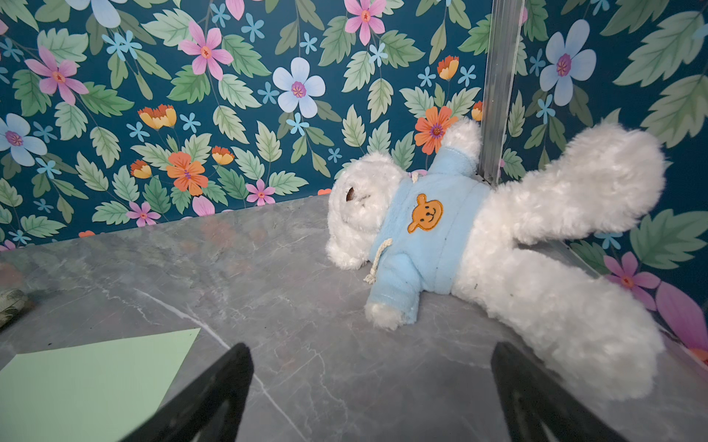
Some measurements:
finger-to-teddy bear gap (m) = 0.157
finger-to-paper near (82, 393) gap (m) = 0.315
